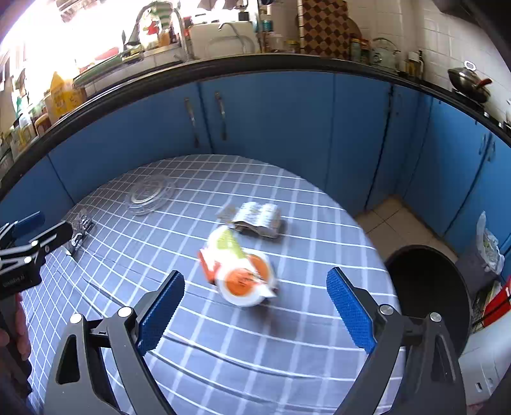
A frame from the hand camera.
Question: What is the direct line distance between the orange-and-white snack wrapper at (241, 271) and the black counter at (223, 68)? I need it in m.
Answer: Just about 0.398 meters.

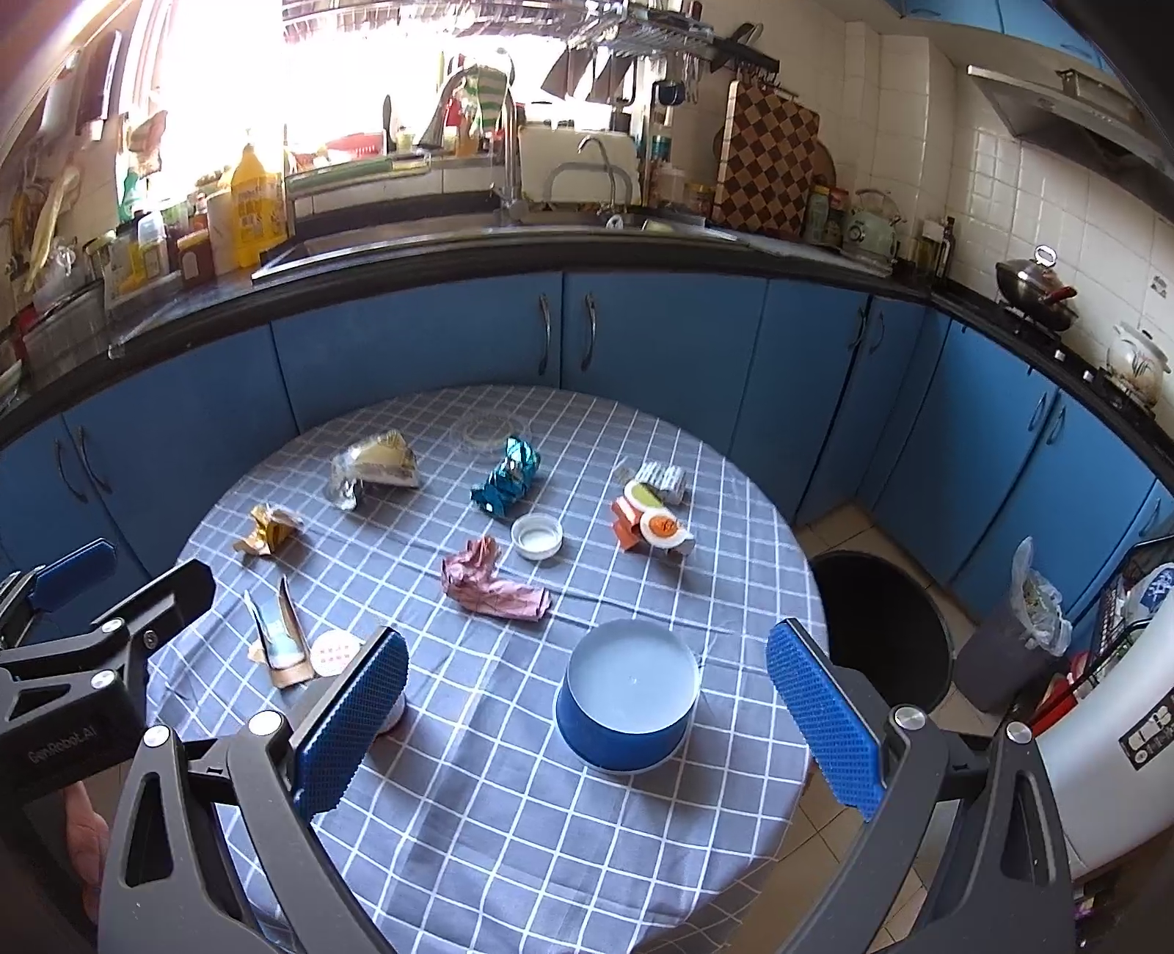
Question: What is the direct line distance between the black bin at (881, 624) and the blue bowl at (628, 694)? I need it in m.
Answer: Just about 0.451 meters.

